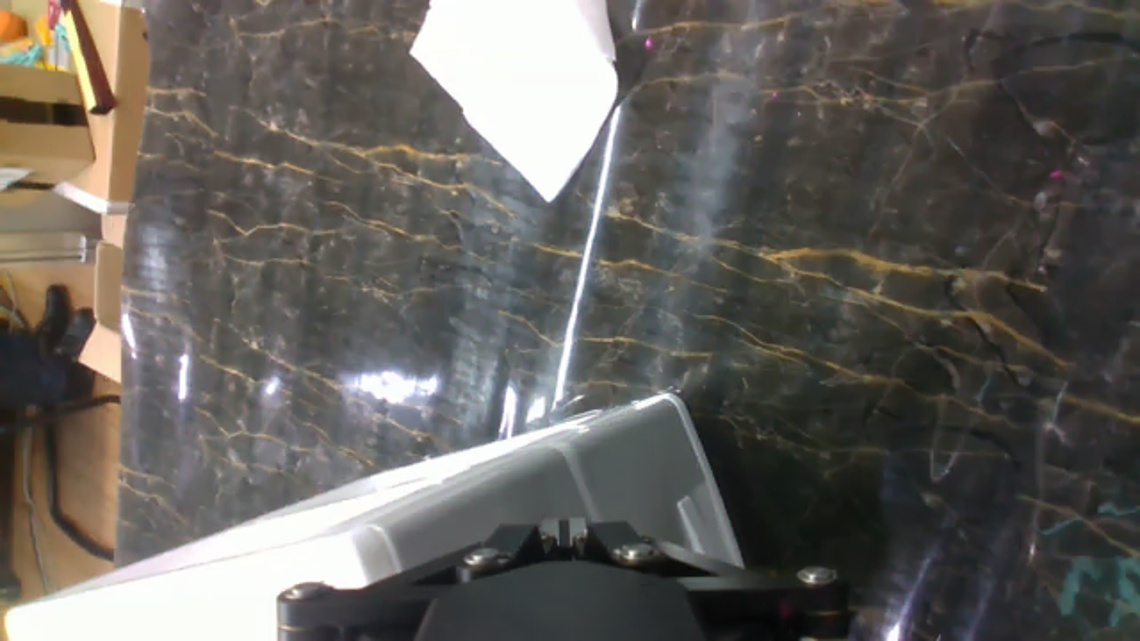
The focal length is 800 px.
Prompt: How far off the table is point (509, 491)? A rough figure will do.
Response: 16 centimetres

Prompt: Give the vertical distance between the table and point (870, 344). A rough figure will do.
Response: 0 centimetres

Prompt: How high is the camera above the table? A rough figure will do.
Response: 34 centimetres

